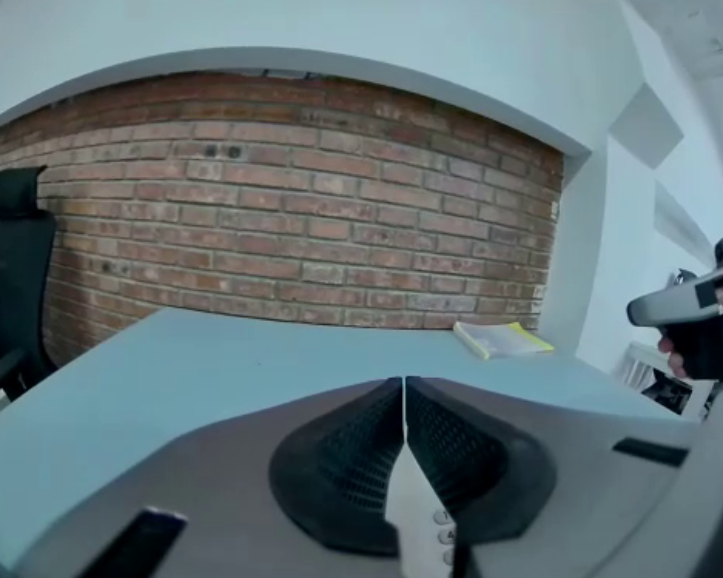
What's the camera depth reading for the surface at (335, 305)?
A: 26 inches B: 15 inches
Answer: A
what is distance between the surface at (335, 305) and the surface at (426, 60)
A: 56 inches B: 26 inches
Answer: B
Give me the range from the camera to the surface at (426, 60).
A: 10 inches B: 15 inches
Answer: B
